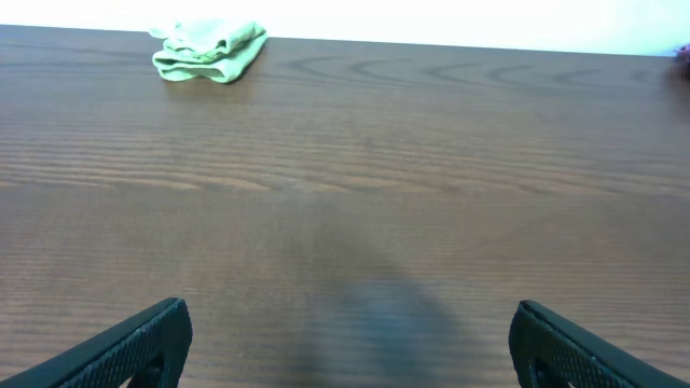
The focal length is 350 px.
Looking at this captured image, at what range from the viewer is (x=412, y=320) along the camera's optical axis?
239 mm

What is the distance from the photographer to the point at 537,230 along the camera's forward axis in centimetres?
30.5

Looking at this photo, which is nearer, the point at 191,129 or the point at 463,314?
the point at 463,314

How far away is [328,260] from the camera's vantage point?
0.883 feet

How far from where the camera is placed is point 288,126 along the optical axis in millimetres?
391

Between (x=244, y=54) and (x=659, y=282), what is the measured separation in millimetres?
506

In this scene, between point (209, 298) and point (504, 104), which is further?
point (504, 104)

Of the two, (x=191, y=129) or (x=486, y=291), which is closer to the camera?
(x=486, y=291)

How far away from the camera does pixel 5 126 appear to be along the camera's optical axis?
359mm

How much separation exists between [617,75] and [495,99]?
0.819 feet

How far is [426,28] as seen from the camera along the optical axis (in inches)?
23.05

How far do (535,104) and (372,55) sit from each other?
24.3 cm

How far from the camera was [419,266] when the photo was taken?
270mm

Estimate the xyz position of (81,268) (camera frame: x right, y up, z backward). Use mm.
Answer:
(-192, -54, -250)

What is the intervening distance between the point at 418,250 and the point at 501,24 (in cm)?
49.2

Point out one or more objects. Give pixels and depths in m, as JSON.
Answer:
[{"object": "cloth", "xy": [210, 51], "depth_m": 0.429}]

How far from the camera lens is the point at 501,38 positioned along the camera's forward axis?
598 mm

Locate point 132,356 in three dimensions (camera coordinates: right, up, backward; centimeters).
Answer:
(-4.5, -3.3, -7.2)
